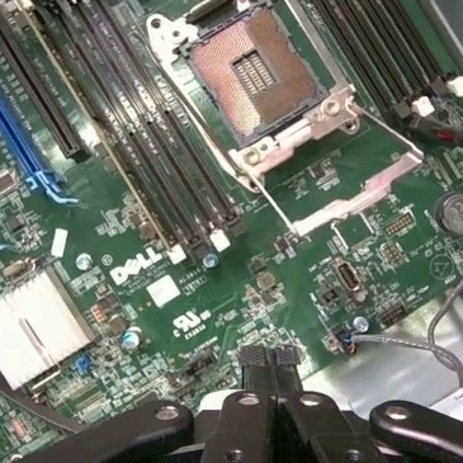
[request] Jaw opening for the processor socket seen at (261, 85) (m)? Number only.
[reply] 0.047
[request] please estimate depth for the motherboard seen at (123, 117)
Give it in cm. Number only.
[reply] 24.7
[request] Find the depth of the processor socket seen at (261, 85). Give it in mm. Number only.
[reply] 249
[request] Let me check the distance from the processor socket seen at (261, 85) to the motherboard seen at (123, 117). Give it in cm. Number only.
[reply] 7.0
